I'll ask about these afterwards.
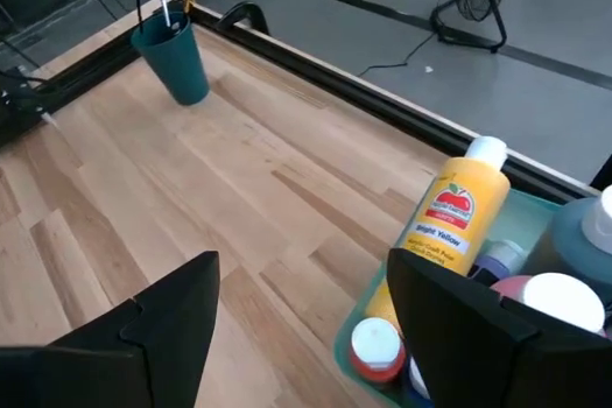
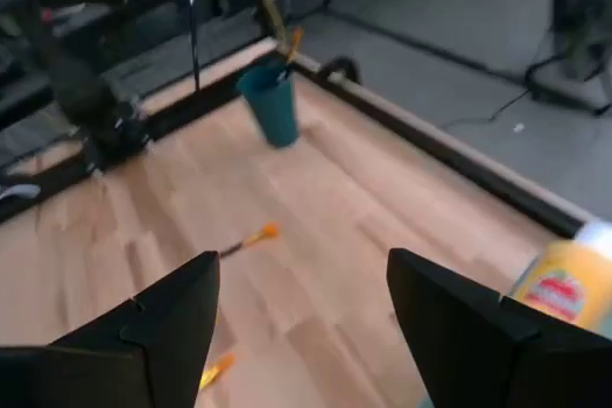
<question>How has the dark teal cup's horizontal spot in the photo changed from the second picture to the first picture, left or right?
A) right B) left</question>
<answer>B</answer>
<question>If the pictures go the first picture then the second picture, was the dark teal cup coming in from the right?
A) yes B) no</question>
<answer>B</answer>
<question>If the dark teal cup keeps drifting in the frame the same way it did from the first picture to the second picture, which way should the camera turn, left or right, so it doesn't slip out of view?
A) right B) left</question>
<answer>A</answer>
